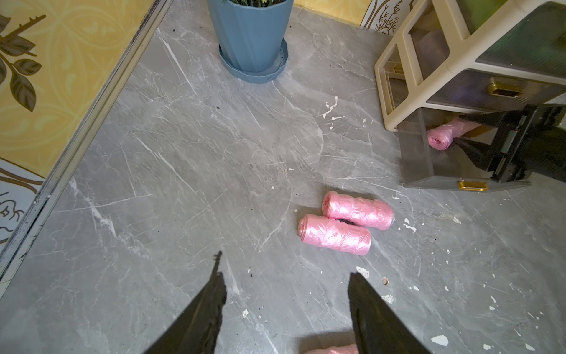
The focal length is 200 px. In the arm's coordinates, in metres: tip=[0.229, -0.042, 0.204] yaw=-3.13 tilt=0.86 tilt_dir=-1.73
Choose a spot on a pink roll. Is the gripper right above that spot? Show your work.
Pink roll: pixel (327, 232)
Going straight down, the gripper lands at: (258, 265)
Error right in the image ≈ 0.090 m
Error up in the image ≈ 0.039 m
Image right, in the arm's axes = (cos(yaw), sin(yaw)) = (cos(-3.13), sin(-3.13)) = (-1.000, -0.012)
Image up, in the arm's axes = (-sin(yaw), cos(yaw)) = (0.012, -1.000)
Move = error right × image right + error up × image up = 0.090 × (-1.000, -0.012) + 0.039 × (0.012, -1.000) = (-0.090, -0.040) m
Goal = tip + move = (0.229, -0.042) + (-0.090, -0.040) = (0.139, -0.082) m
Length of the move = √((-0.090)² + (-0.040)²) = 0.098 m
Lined up (within 0.02 m)? 0.098 ≥ 0.02, so no
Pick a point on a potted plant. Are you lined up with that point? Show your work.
Potted plant: pixel (250, 24)
Going straight down, the gripper lands at: (258, 265)
Error right in the image ≈ -0.030 m
Error up in the image ≈ 0.291 m
Image right, in the arm's axes = (cos(yaw), sin(yaw)) = (cos(-3.13), sin(-3.13)) = (-1.000, -0.012)
Image up, in the arm's axes = (-sin(yaw), cos(yaw)) = (0.012, -1.000)
Move = error right × image right + error up × image up = -0.030 × (-1.000, -0.012) + 0.291 × (0.012, -1.000) = (0.033, -0.291) m
Goal = tip + move = (0.229, -0.042) + (0.033, -0.291) = (0.262, -0.333) m
Length of the move = √(0.033² + (-0.291)²) = 0.293 m
Lined up (within 0.02 m)? 0.293 ≥ 0.02, so no
